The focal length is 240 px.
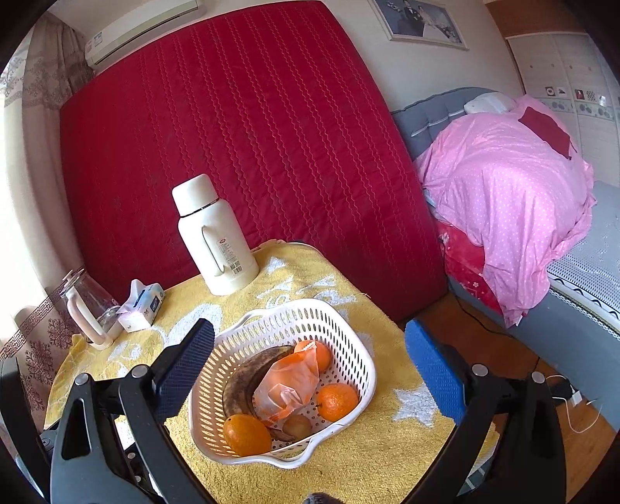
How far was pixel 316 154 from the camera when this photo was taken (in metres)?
0.970

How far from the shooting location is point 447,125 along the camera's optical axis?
1.230 m

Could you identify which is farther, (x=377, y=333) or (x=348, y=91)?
(x=348, y=91)

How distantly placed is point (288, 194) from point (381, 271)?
1.808 ft

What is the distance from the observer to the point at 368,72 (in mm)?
940

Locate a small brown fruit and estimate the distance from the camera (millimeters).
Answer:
[296,425], 174 millimeters

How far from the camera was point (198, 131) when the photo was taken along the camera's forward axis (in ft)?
2.850

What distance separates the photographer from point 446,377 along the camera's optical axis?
0.223 feet

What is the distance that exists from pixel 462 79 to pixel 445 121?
69.3 centimetres

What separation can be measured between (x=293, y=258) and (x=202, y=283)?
238 millimetres

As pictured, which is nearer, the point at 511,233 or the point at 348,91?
the point at 511,233

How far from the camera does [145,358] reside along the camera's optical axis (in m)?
0.339

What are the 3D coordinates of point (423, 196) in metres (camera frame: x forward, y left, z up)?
(1.062, -0.577, 0.285)

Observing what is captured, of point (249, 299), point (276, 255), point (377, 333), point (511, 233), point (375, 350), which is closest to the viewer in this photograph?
point (375, 350)

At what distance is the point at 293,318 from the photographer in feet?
0.875

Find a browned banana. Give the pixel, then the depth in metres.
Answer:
(240, 380), 0.216 metres

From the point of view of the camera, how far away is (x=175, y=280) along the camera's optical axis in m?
0.952

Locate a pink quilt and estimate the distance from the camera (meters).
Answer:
(503,202), 0.652 meters

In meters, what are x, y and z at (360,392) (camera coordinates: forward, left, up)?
(0.182, -0.047, -0.122)

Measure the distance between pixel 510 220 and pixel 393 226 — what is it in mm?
549
